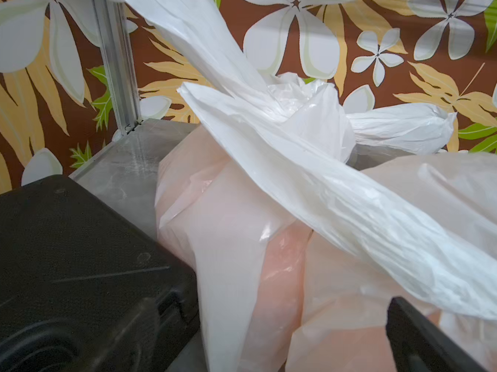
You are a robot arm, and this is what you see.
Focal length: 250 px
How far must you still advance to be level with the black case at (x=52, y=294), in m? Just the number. 0.035
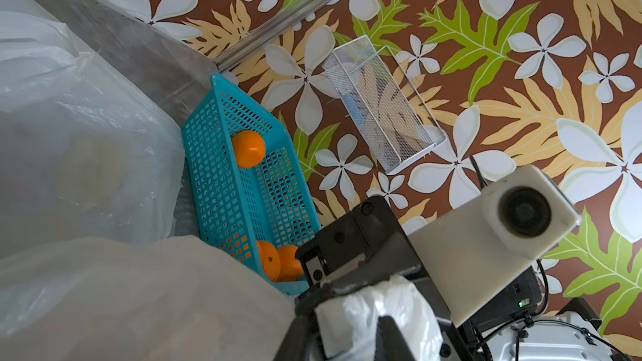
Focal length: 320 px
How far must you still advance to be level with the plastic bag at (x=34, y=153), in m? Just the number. 0.220
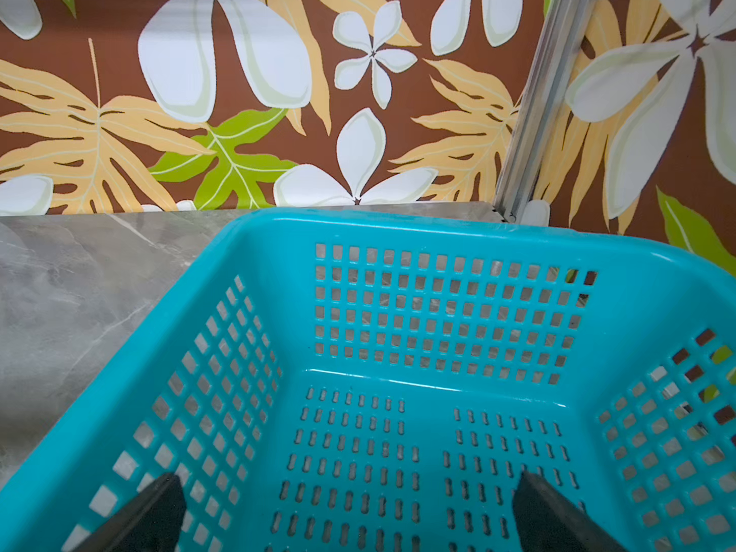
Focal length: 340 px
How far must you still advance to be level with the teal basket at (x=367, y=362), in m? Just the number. 0.132
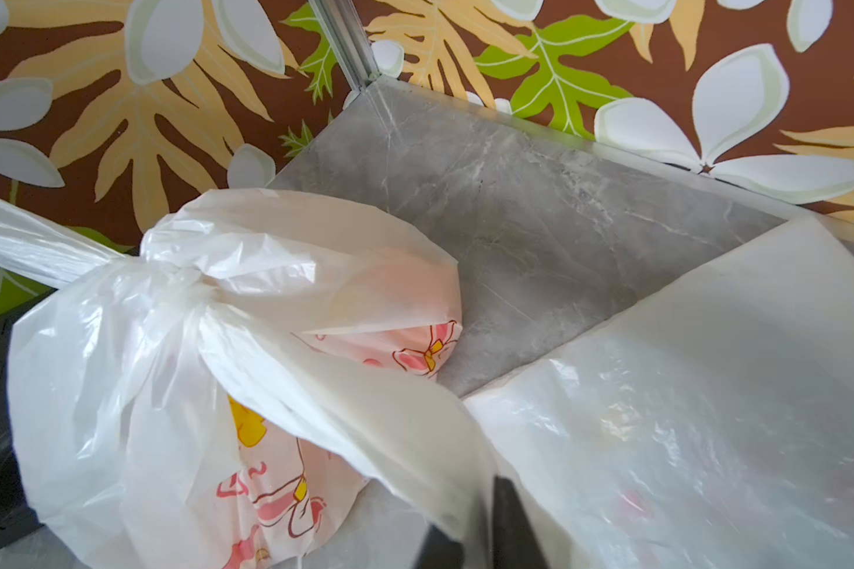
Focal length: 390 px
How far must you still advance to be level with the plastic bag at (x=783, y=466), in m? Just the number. 0.099
